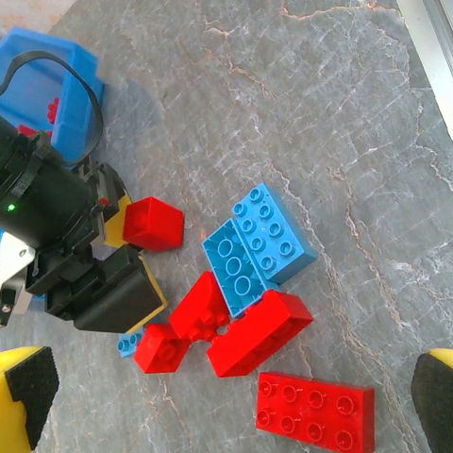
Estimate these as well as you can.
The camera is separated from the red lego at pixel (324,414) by 20 cm.
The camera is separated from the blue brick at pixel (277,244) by 24 cm.
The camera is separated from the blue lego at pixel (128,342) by 30 cm.
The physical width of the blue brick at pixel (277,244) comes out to 4 cm.
